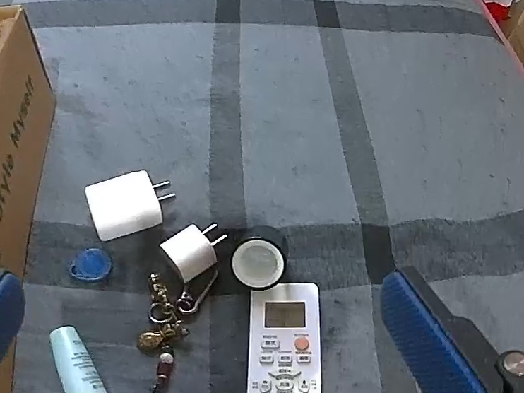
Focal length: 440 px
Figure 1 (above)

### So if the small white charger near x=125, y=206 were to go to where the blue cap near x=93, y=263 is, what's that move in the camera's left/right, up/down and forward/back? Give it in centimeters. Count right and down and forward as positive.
-2.3, +4.2, -1.1

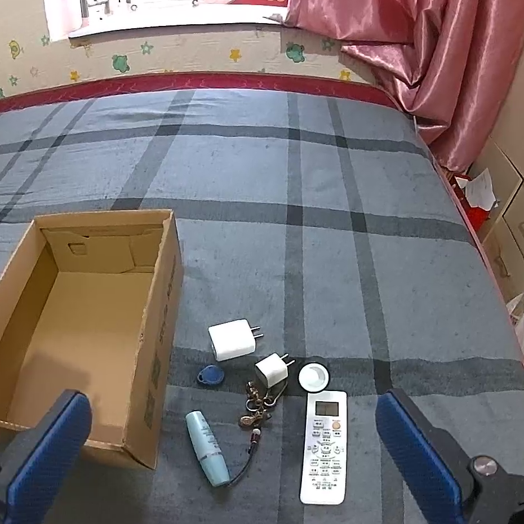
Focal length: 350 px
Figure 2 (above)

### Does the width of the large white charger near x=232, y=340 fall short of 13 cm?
yes

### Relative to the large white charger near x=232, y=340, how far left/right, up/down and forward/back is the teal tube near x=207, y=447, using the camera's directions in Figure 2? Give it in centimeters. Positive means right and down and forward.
-2.6, +10.4, -8.3

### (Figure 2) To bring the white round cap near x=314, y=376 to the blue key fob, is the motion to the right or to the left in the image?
left

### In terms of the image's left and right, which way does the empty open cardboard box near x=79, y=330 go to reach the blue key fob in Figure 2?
right

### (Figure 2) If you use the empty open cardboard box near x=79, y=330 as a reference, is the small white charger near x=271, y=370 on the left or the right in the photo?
right

